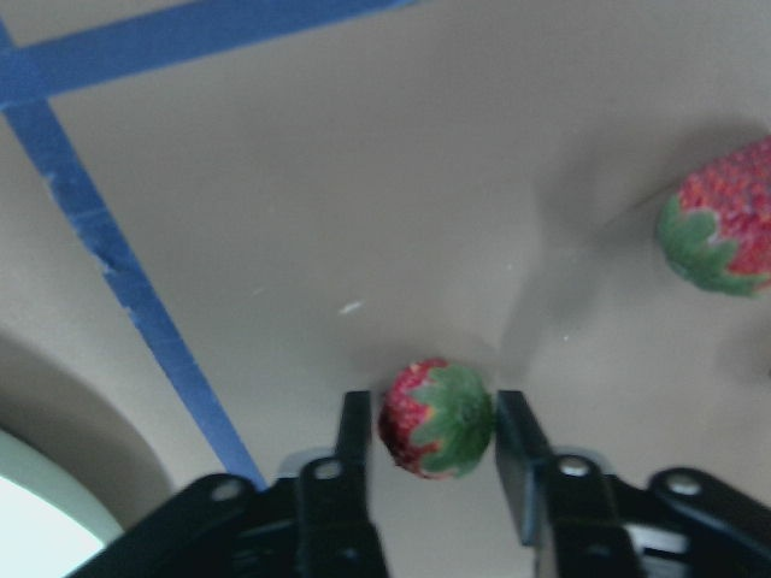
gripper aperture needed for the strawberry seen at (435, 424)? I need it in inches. 1.2
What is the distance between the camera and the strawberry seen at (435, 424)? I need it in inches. 5.6
